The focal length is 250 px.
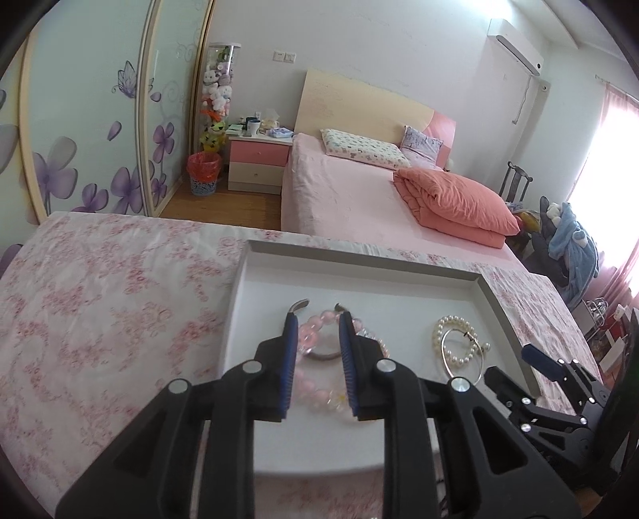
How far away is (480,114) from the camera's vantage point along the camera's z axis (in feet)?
5.95

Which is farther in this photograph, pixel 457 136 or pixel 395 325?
pixel 457 136

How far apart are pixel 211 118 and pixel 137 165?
782mm

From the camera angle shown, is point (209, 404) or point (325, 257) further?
point (325, 257)

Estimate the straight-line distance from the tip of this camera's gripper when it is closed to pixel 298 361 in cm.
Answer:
7.5

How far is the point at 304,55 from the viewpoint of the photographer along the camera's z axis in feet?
4.70

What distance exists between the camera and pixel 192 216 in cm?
147.2

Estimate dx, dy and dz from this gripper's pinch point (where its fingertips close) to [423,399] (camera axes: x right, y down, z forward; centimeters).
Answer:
(3.4, 1.1, -6.5)

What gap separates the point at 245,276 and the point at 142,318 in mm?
115

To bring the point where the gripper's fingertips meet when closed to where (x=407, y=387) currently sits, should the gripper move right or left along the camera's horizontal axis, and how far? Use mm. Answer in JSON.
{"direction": "right", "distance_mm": 28}

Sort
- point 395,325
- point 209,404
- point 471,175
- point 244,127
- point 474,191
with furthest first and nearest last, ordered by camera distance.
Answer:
point 471,175 → point 244,127 → point 474,191 → point 395,325 → point 209,404

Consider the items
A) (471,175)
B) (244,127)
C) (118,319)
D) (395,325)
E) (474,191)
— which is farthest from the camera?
(471,175)

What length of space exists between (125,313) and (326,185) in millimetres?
1140

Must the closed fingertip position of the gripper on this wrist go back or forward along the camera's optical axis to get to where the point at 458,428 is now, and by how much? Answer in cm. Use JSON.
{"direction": "back", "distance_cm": 8.2}

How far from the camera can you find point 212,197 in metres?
1.68

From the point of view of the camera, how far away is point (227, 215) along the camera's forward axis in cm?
155.7

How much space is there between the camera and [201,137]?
1607 mm

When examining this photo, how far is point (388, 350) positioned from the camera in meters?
0.22

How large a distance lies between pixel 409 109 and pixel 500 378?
2255 mm

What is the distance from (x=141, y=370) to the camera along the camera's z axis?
145 millimetres

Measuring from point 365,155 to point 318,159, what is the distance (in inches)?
14.28

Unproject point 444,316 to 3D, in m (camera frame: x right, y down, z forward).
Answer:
(0.151, 0.068, 0.262)

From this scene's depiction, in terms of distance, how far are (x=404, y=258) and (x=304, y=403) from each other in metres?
0.25

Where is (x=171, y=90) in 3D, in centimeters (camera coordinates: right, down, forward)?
(-95.3, -109.9, 108.1)

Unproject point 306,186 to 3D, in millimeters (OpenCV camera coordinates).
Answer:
(-61, -358, 1154)

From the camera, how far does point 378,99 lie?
1688 mm

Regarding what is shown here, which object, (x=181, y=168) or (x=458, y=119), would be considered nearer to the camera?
(x=181, y=168)
